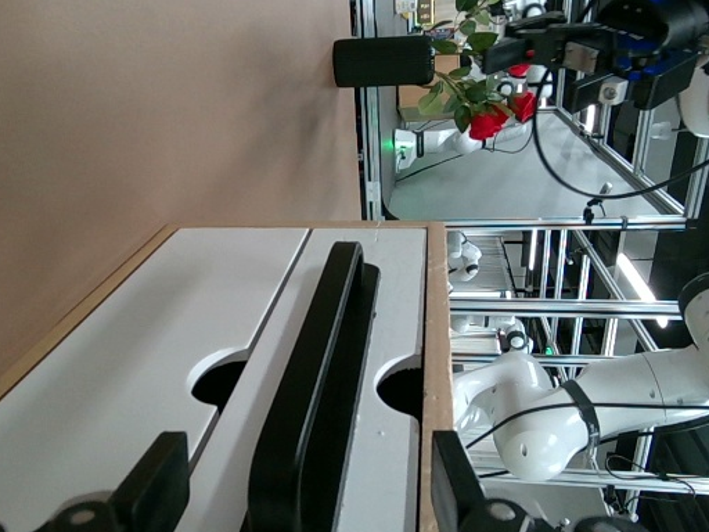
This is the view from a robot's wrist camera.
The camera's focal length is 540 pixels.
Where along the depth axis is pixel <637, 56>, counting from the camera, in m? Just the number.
0.429
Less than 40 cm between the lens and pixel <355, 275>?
yes
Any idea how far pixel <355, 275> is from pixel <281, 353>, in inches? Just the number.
2.2
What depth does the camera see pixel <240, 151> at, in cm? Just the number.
55.7
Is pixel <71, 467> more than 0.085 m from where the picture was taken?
yes
